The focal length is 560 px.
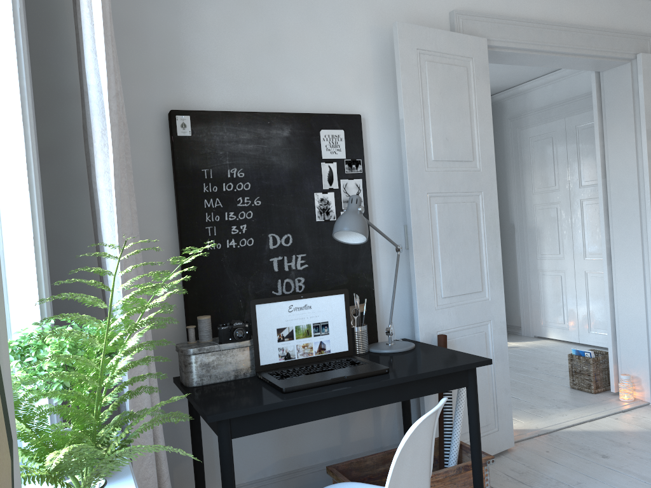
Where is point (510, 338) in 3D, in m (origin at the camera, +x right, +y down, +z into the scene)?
(2.10, 0.96, 6.41)

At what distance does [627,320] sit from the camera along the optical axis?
3.95 m

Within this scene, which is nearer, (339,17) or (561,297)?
(339,17)

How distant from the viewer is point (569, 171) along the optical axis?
573cm

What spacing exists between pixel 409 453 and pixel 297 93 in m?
1.88

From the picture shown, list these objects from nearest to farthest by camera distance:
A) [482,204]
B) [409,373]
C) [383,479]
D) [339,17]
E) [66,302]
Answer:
[409,373] < [66,302] < [383,479] < [339,17] < [482,204]

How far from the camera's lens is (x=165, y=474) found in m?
1.82

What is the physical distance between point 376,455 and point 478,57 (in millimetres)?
2177

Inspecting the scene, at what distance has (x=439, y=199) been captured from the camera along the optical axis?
2952 mm

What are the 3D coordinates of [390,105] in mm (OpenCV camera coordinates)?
(342, -792, 2989)

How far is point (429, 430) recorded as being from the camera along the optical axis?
1.54 meters

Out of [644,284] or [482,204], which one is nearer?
[482,204]

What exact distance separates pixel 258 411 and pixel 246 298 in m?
0.81

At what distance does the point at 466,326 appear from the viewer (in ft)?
9.98

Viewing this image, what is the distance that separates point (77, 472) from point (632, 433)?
349cm

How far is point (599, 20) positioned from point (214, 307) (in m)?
3.07

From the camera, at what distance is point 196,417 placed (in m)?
2.34

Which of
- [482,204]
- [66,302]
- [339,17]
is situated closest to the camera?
[66,302]

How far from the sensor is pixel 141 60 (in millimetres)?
2466

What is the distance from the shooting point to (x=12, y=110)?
1.47 meters

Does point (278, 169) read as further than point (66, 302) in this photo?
Yes

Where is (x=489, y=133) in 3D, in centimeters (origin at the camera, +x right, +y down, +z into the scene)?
(92, -68, 316)

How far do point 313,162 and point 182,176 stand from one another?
24.9 inches
